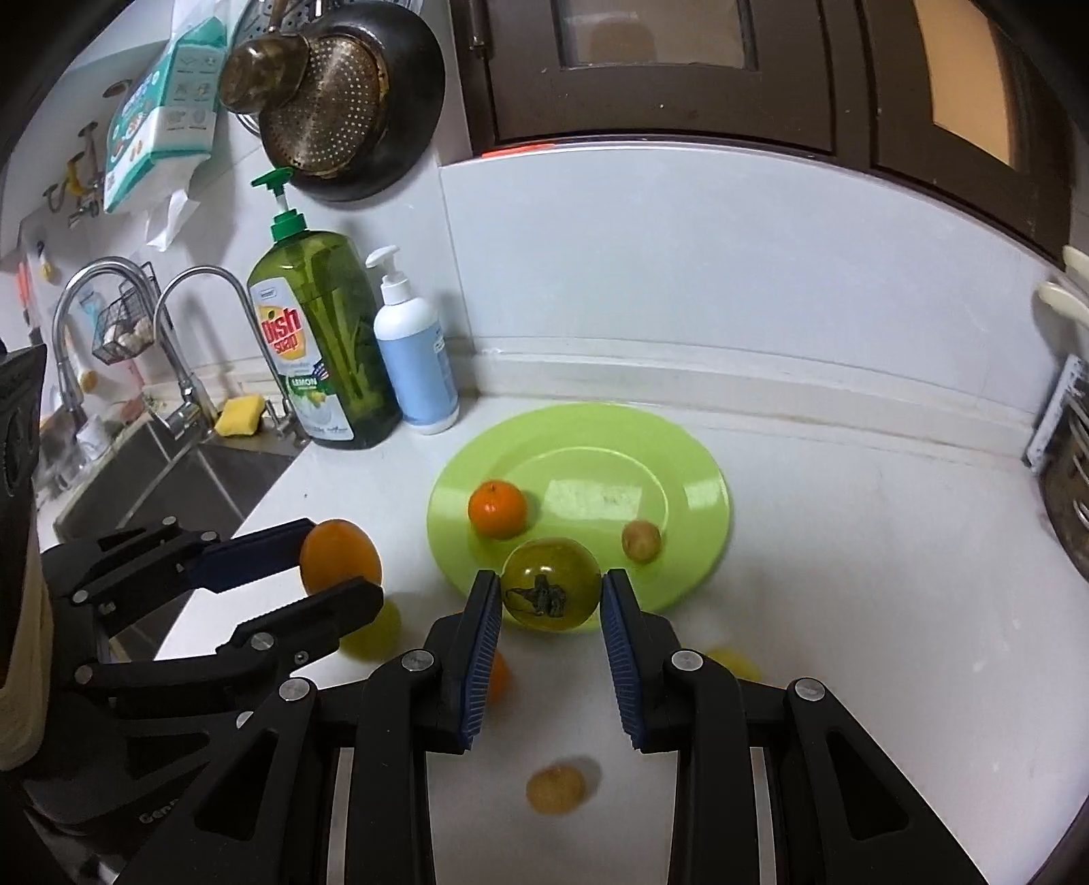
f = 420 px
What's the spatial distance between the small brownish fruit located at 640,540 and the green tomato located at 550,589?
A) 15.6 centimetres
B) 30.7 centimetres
A
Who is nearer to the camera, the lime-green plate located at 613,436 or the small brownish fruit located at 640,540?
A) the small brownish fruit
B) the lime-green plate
A
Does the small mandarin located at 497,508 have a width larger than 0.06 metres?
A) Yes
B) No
B
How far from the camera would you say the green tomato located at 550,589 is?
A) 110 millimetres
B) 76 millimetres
A
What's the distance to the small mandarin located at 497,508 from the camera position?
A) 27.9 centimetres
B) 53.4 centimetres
A
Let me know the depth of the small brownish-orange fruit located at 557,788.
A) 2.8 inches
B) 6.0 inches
B
